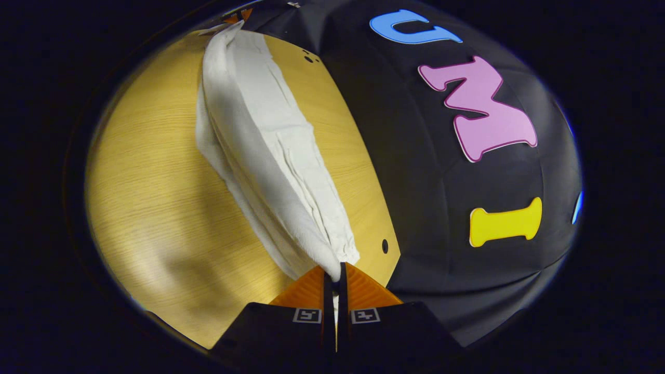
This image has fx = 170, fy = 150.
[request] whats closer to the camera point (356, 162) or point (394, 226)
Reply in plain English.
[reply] Of point (356, 162) and point (394, 226), the lower depth value goes to point (356, 162).
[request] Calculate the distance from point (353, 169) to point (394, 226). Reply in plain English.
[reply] Taking depth into account, point (353, 169) and point (394, 226) are 36.5 centimeters apart.
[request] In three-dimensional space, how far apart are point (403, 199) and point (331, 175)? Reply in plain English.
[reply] A straight line from point (403, 199) to point (331, 175) would be 35.3 centimeters long.
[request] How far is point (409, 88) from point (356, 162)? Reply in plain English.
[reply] Taking depth into account, point (409, 88) and point (356, 162) are 34.5 centimeters apart.
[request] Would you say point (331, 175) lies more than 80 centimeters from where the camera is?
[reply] Nope
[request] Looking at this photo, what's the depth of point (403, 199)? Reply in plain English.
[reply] The estimated depth of point (403, 199) from the camera is 59.0 centimeters.
